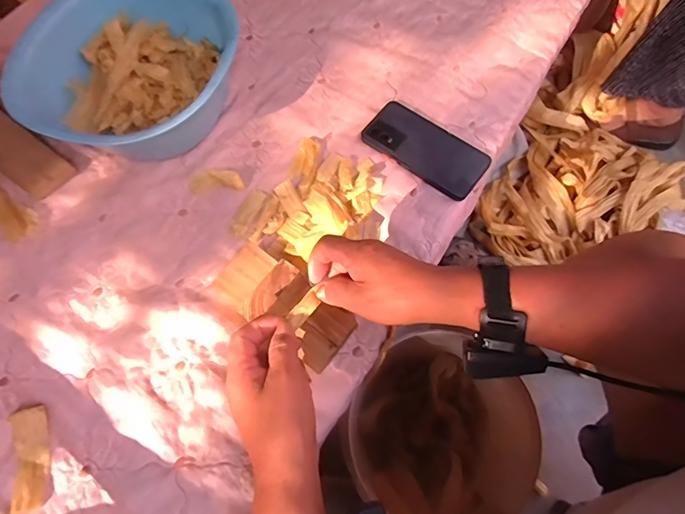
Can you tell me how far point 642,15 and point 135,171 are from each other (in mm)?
938

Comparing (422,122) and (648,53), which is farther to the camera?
(648,53)

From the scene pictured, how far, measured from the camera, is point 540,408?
80.6 centimetres

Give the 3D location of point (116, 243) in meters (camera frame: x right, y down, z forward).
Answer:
(-0.283, -0.018, 0.558)

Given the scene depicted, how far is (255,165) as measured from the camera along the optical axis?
1.913 feet

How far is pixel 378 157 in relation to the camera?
57.6 centimetres

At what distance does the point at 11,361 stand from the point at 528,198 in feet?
2.840

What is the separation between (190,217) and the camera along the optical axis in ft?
1.844

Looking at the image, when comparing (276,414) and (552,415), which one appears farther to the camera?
(552,415)

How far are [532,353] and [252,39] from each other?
0.589 metres

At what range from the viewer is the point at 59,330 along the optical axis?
1.723 feet

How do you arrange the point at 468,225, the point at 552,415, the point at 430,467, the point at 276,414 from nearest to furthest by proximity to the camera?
the point at 276,414
the point at 430,467
the point at 552,415
the point at 468,225

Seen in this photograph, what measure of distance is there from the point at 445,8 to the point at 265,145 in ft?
1.194

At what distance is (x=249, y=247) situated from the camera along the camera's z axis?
1.698ft

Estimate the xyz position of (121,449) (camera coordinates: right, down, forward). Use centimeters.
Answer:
(-23.3, 20.2, 48.3)

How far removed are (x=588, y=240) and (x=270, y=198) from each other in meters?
0.616

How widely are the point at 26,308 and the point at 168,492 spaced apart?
278 millimetres

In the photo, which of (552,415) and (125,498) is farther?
(552,415)

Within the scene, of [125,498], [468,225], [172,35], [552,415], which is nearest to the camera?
[125,498]

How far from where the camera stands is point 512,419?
614 millimetres

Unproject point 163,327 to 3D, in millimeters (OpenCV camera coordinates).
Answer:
(-207, 80, 517)

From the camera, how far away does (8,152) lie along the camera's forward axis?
58.5 cm

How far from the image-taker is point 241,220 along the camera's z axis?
21.60 inches
